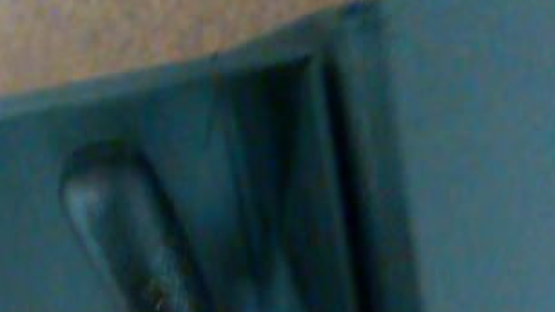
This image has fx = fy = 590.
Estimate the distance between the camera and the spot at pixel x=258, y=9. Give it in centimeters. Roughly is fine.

16

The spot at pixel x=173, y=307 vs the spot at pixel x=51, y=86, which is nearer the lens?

spot at pixel x=173, y=307

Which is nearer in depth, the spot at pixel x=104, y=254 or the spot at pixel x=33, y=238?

spot at pixel x=104, y=254

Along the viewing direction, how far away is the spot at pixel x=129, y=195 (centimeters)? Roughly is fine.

7

